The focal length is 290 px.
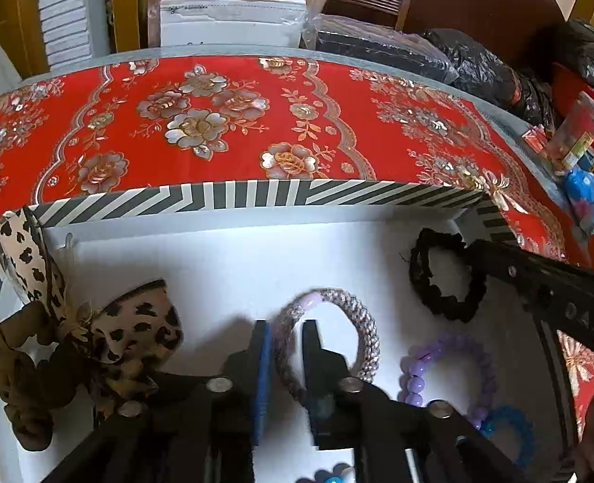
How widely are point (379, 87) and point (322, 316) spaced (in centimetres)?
33.5

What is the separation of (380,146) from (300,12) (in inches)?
13.27

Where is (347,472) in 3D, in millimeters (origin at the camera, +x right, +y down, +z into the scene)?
(24, 105, 101)

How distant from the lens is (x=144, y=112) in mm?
228

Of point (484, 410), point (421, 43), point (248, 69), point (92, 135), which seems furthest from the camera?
point (421, 43)

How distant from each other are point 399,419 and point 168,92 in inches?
12.61

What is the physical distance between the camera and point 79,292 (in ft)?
0.40

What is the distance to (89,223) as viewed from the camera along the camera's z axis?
130mm

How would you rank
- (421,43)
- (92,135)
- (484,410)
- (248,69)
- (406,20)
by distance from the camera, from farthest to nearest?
(406,20)
(421,43)
(248,69)
(92,135)
(484,410)

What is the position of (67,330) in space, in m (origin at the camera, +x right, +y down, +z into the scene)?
(-0.099, 0.037, 0.092)

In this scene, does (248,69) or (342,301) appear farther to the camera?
(248,69)

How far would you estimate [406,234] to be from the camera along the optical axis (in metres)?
0.19

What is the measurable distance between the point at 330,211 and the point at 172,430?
0.14 m

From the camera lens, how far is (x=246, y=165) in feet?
0.67

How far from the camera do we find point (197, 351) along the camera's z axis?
4.83 inches

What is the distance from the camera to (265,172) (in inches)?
8.02

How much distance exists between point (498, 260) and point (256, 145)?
190 mm

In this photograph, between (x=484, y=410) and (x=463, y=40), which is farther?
(x=463, y=40)

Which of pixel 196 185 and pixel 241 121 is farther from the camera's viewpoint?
pixel 241 121

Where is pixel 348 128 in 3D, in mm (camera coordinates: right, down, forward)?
(50, -109, 262)

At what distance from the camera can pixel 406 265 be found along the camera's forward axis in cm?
17.5

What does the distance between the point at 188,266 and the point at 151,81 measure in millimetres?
251

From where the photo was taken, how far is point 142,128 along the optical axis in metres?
0.21
